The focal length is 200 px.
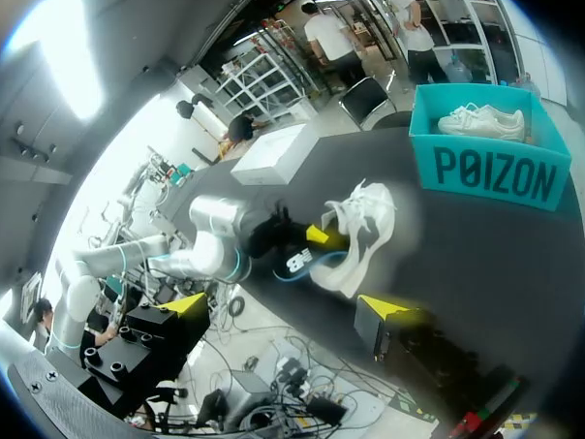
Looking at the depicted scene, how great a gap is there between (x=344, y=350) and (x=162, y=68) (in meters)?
5.886

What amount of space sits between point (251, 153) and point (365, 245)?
2.644 feet

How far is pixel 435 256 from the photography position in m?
0.330

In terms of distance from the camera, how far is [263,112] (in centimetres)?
444.6

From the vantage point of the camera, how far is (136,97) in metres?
2.945

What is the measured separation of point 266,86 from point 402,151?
445.1cm

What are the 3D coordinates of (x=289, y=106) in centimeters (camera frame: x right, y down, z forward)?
(-4.5, -202.2, 325.2)

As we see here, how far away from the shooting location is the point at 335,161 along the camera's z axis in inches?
27.76

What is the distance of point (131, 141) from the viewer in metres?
3.159

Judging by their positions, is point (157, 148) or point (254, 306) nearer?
point (254, 306)

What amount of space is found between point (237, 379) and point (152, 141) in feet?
15.711

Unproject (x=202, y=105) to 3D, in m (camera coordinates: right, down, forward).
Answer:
(-2.281, -2.980, 4.328)

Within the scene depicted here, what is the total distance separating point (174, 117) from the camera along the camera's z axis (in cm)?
391.3

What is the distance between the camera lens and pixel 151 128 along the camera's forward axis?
3.517m

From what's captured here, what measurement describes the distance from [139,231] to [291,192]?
165.64 inches

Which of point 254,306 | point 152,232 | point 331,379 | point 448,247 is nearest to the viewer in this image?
point 448,247

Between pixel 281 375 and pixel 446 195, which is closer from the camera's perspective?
pixel 446 195

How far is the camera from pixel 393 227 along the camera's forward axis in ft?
1.402

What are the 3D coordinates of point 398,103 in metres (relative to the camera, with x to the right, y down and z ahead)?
(1.392, -1.515, 2.088)

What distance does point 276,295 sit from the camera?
512mm

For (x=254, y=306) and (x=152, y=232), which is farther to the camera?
(x=152, y=232)

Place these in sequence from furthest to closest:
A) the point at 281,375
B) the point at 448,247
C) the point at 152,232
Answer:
the point at 152,232, the point at 281,375, the point at 448,247

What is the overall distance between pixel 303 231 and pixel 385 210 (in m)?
0.192
